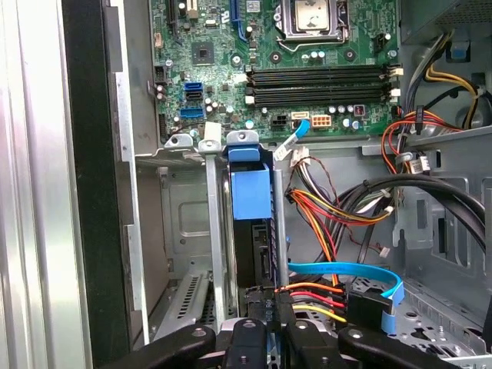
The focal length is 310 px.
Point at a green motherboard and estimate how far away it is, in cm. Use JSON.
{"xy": [229, 69], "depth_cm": 30.3}
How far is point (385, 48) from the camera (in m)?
0.309
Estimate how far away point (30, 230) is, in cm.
31.8
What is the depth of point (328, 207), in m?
0.254
